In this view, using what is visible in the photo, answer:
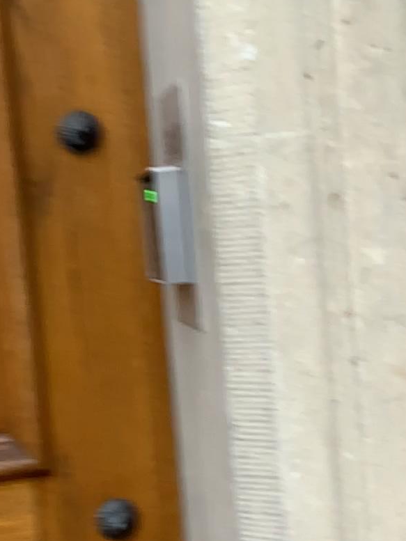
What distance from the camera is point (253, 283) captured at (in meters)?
0.81

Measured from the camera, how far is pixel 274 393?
81 cm

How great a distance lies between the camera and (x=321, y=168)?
0.80m

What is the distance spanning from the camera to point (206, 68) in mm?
812

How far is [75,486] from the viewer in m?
1.16

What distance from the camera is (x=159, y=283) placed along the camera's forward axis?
3.28 feet

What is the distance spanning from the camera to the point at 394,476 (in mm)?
817

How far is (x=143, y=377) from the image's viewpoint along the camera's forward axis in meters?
1.17

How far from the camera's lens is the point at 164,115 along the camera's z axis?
93 cm
